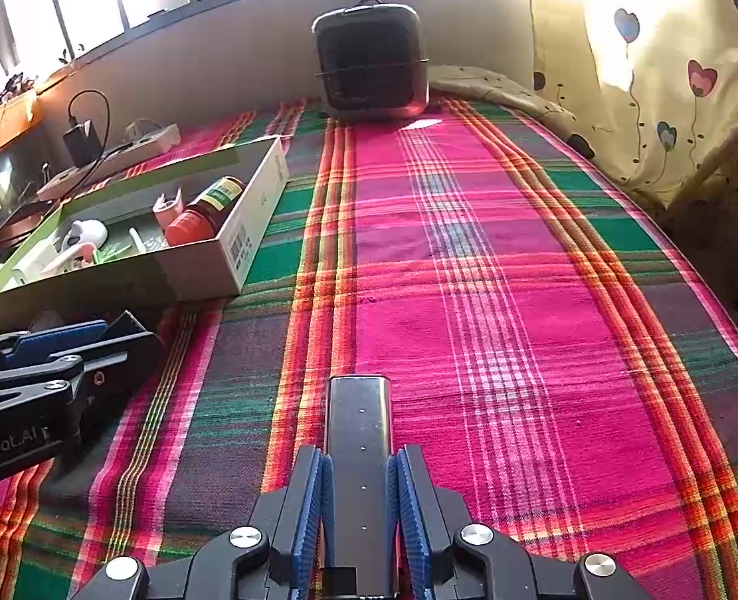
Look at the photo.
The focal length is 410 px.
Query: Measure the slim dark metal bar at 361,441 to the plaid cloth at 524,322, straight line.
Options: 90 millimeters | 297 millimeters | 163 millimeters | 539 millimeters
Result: 90 millimeters
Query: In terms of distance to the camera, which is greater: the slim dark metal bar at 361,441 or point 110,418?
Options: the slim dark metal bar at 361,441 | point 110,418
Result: point 110,418
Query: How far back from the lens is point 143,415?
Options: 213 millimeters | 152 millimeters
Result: 152 millimeters
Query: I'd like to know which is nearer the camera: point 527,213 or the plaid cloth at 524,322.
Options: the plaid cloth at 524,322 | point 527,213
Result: the plaid cloth at 524,322
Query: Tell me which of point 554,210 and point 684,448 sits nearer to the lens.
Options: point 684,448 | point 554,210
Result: point 684,448
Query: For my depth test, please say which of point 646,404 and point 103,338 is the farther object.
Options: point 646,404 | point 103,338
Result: point 103,338
